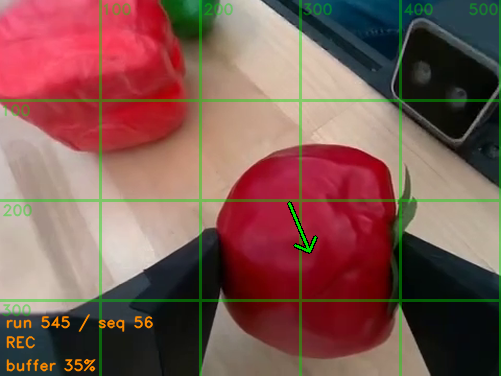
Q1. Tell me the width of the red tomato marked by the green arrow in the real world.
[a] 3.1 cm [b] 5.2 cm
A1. [b]

